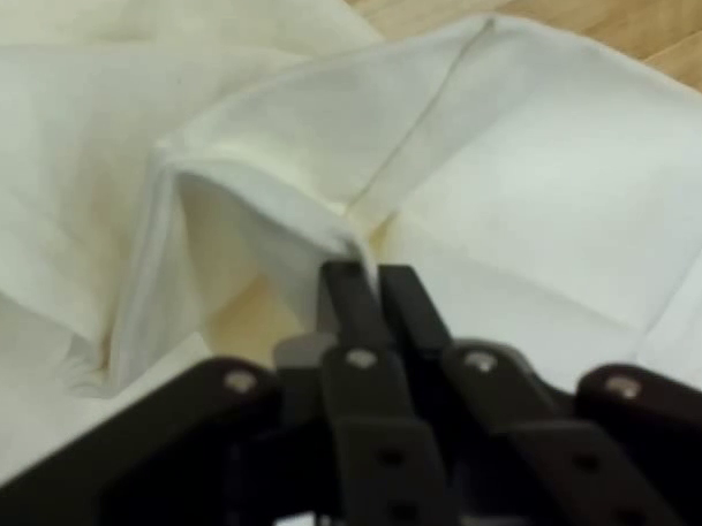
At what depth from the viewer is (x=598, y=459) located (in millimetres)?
103

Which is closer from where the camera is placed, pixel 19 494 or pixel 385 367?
pixel 19 494

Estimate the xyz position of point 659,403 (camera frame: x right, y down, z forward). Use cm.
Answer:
(4.1, 1.9, 12.3)

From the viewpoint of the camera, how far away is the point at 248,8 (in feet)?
0.881

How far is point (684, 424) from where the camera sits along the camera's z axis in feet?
0.391

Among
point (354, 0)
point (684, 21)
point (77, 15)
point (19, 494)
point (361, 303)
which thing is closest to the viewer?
point (19, 494)

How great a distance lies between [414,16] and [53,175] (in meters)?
0.152

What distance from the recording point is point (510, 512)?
0.108 metres

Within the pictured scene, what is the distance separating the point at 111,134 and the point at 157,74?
2.3cm

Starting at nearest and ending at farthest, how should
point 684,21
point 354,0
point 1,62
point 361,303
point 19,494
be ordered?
point 19,494 → point 361,303 → point 1,62 → point 354,0 → point 684,21

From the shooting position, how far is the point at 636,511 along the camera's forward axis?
0.094 metres

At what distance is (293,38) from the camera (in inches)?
10.93

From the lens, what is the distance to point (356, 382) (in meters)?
0.122

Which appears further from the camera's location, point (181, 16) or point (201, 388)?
point (181, 16)

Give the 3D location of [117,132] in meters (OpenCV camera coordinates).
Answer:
(-0.069, -0.039, 0.243)

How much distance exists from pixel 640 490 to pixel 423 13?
0.826 feet

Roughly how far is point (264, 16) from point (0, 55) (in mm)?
86

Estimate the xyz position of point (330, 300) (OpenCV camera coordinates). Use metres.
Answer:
(-0.004, 0.007, 0.154)

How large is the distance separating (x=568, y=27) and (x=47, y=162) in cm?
22.2

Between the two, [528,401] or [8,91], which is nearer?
[528,401]

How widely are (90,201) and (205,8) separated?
7.4 cm

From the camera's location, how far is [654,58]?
385mm

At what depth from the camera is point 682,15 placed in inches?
15.01
